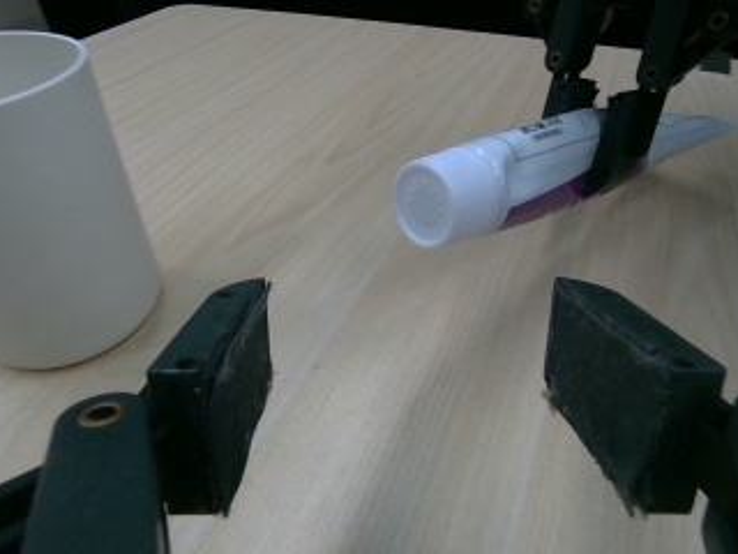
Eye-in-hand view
Width across the cap, please. Answer: roughly 3.4 centimetres
Work out how far the white cup located at [14, 236] is from the white tube located at [483, 188]. Answer: roughly 14.1 centimetres
Along the viewing direction, how far away is the white tube? Answer: roughly 15.5 centimetres
